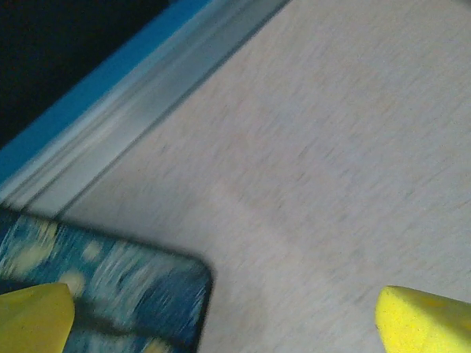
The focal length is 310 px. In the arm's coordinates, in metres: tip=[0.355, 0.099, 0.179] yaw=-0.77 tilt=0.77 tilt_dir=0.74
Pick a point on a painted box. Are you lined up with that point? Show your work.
Painted box: at (116, 276)
Where the gripper would land, going straight down: (214, 292)
Error right in the image ≈ -0.059 m
Error up in the image ≈ 0.009 m
Image right, in the arm's axes = (cos(yaw), sin(yaw)) = (cos(-0.77), sin(-0.77)) = (0.718, -0.696)
Image up, in the arm's axes = (-sin(yaw), cos(yaw)) = (0.696, 0.718)
Move = error right * image right + error up * image up = -0.059 * (0.718, -0.696) + 0.009 * (0.696, 0.718) = (-0.036, 0.048) m
Goal = tip + move = (0.355, 0.099) + (-0.036, 0.048) = (0.319, 0.147) m
Distance to move = sqrt((-0.036)^2 + 0.048^2) = 0.060 m
Lined up (within 0.02 m)? 0.060 >= 0.02, so no
